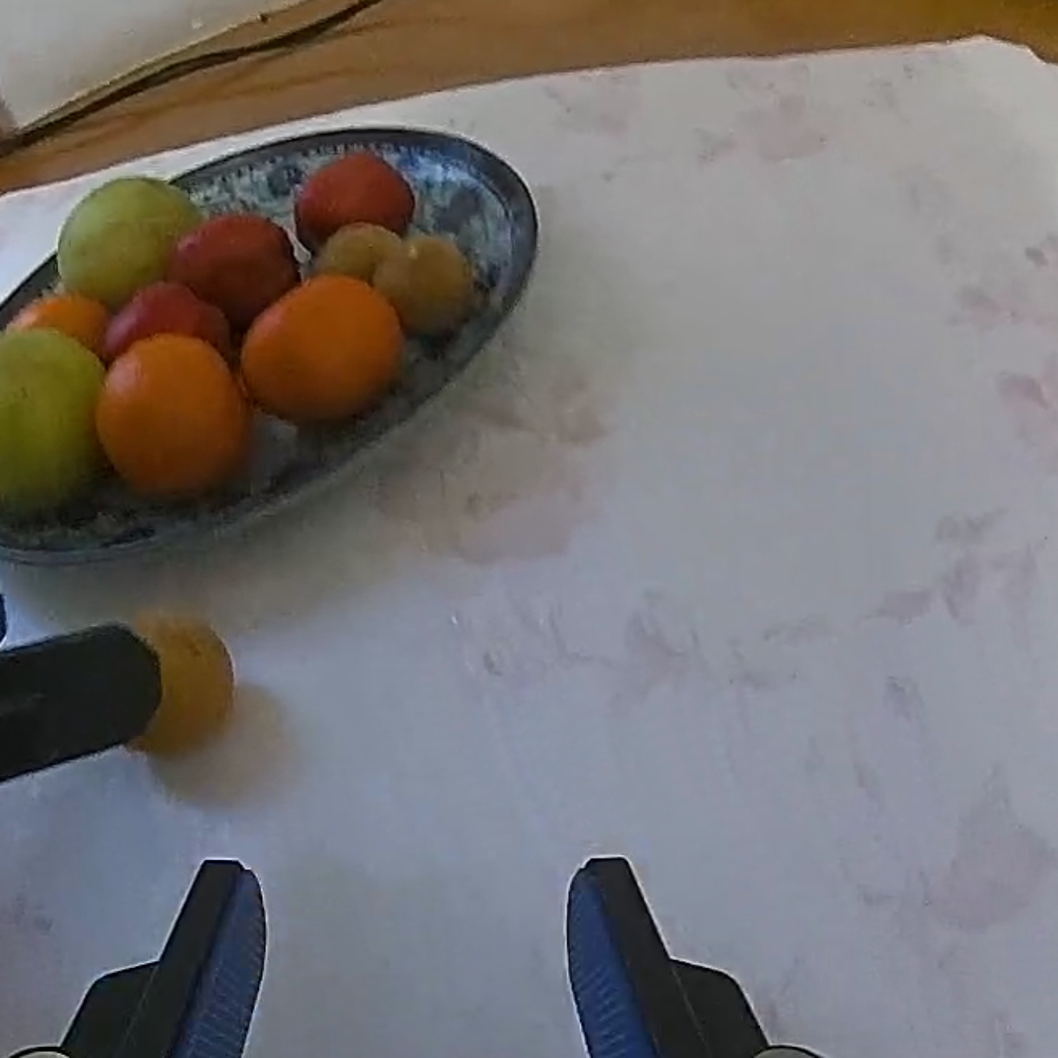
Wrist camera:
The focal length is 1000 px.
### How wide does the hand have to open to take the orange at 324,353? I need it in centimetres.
About 3.4 cm across.

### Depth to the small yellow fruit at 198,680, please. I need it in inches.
I'd estimate 7.0 in.

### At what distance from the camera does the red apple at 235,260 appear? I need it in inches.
It's about 9.2 in away.

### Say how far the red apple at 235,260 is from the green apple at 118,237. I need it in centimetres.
4.0 cm or so.

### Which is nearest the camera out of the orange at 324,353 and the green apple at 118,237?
The orange, I think.

